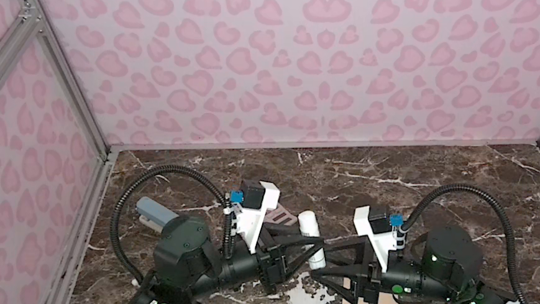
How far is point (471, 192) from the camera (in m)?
0.536
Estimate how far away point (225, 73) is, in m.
1.103
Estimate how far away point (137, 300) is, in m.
0.577
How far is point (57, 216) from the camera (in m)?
1.074
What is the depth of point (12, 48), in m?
0.855
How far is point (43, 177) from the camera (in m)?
1.022
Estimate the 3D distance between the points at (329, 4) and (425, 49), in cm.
25.0
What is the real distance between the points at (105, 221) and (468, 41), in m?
0.927
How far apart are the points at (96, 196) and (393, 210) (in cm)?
73.4
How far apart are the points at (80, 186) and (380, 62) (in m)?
0.807
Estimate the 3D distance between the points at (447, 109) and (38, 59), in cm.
95.8
